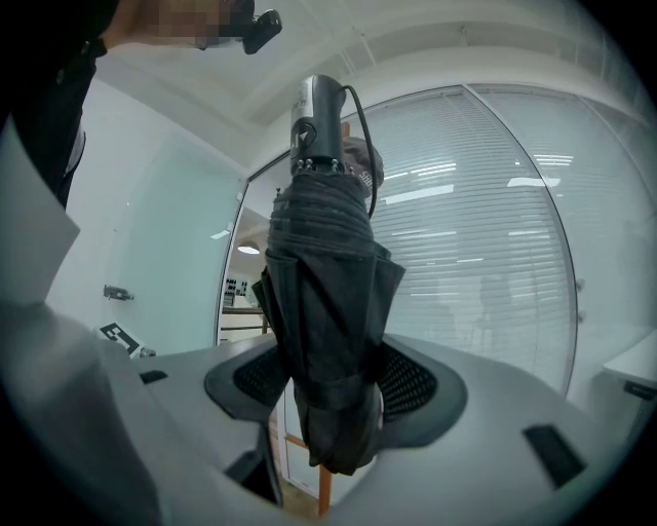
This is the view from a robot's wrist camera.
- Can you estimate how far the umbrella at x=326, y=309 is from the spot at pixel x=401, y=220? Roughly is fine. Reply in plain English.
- Best guess: 54 cm.
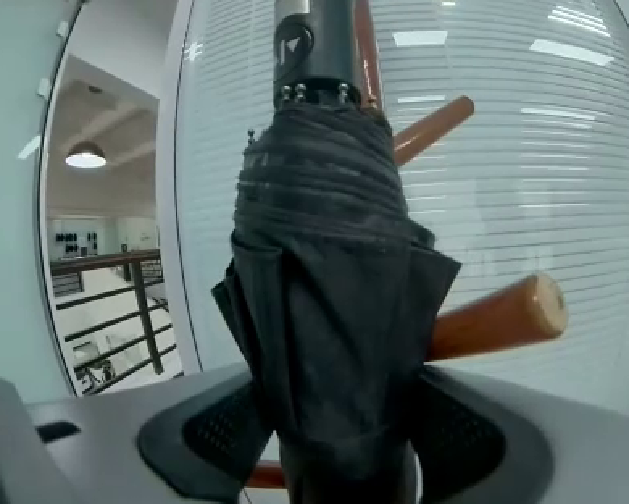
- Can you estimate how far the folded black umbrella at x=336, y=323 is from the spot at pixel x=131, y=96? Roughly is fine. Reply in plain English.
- Best guess: 233 cm.
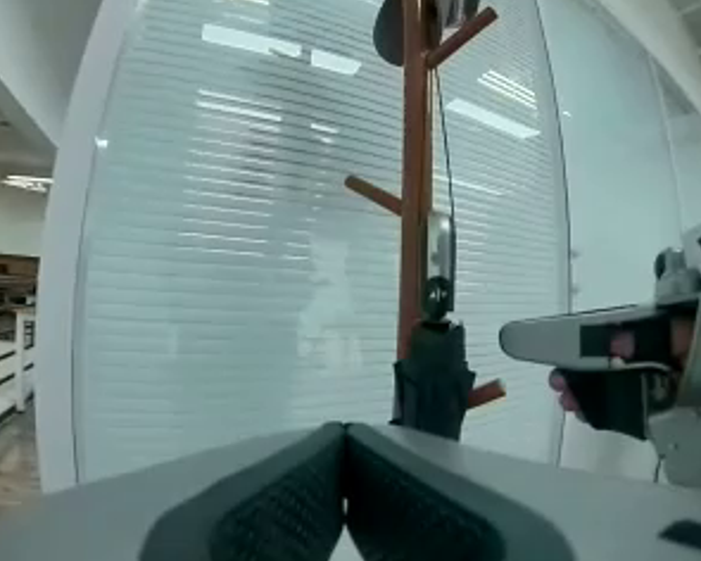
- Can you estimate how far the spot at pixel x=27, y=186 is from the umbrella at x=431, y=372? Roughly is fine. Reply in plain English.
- Best guess: 370 cm.
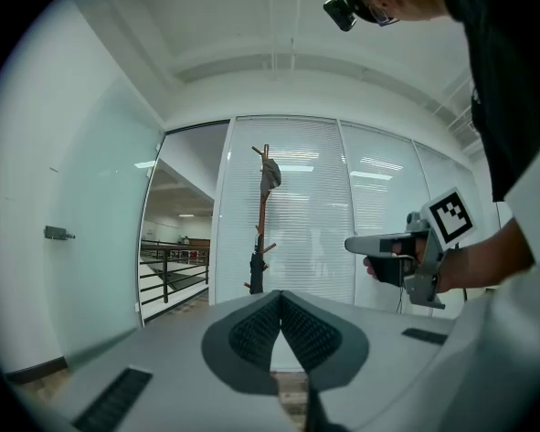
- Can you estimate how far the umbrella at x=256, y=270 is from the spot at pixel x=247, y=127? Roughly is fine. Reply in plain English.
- Best guess: 132 cm.
